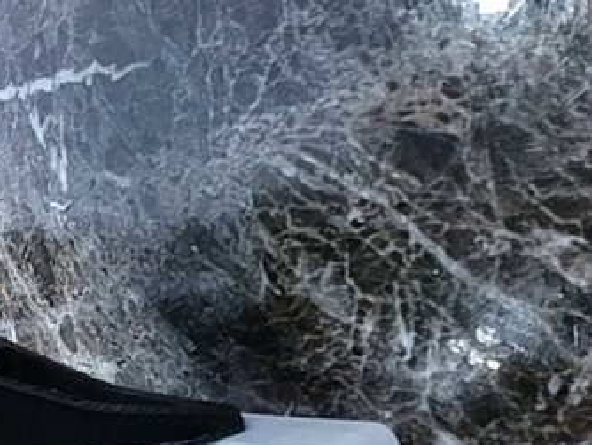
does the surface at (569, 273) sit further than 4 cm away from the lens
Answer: yes
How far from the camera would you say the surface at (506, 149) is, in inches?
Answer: Estimated at 3.6 in.
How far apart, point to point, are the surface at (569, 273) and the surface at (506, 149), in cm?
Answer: 2.1 cm or so.
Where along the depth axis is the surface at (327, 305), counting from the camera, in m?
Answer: I'd estimate 0.122 m.
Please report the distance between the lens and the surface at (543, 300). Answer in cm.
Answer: Estimated at 8.9 cm.
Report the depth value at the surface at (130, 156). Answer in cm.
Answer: Around 17.0 cm.
